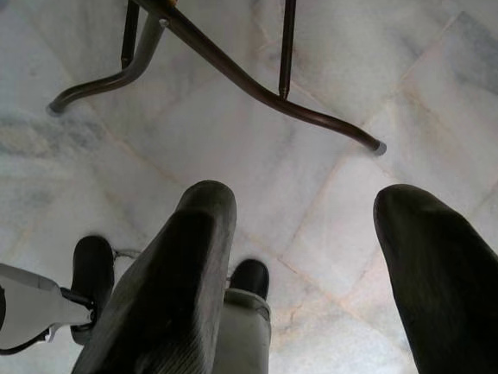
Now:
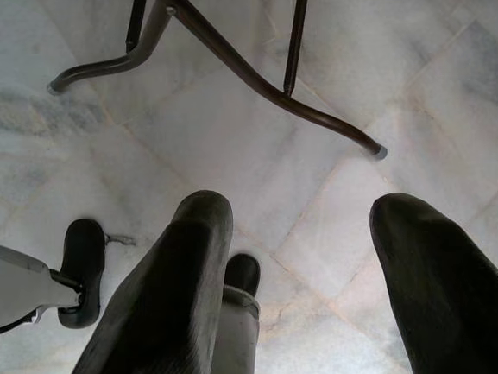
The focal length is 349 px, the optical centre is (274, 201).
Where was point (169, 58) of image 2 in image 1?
[164, 71]
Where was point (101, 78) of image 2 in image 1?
[98, 96]
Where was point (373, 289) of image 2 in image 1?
[383, 285]
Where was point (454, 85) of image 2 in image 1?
[447, 77]
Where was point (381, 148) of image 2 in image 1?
[380, 144]
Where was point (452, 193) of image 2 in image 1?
[455, 184]
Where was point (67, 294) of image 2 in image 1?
[79, 312]
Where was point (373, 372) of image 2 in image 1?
[390, 369]
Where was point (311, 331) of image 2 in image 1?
[324, 331]
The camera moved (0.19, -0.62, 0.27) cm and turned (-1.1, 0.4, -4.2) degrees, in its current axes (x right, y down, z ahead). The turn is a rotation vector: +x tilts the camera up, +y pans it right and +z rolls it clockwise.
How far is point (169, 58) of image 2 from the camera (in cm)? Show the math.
In image 1: (164, 71)
Lens distortion: small
With the camera's turn undone = (164, 71) rotated by (1.1, -0.4, 4.2) degrees = (171, 55)
Disparity in y = 55 - 58 = -3 px, too small to triangulate
Depth by eye ~ 66.7 cm
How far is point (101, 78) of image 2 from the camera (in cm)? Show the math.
In image 1: (98, 96)
Lens distortion: small
With the camera's turn undone = (98, 96) rotated by (1.1, -0.4, 4.2) degrees = (102, 75)
Disparity in y = 75 - 78 = -3 px, too small to triangulate
Depth by eye ~ 66.5 cm
